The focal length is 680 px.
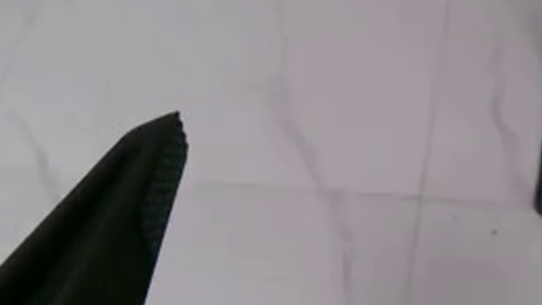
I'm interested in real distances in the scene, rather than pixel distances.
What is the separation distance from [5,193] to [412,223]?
2.220 feet

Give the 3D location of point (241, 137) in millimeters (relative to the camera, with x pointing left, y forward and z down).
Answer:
(39, 1078, -22)

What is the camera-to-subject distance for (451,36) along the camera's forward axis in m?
1.021

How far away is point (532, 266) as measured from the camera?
2.755 feet

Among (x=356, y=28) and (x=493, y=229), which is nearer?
(x=493, y=229)

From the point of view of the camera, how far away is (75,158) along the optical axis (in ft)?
3.821

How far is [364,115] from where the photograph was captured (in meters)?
1.019

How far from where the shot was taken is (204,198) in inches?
41.45

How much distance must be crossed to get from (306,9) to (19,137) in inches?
21.02

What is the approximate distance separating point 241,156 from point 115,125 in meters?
0.230

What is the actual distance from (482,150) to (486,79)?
116 mm

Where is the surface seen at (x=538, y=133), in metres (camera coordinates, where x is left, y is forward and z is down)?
(-0.381, 0.908, -0.026)

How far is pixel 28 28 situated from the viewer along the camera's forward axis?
1336 mm

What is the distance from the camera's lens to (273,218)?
1001 millimetres

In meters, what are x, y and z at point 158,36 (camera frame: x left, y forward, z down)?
(0.186, 1.221, -0.202)

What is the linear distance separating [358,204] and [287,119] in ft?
0.616

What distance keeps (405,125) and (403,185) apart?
9.6 cm

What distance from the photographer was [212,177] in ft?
3.493

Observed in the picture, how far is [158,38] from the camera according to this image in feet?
3.999
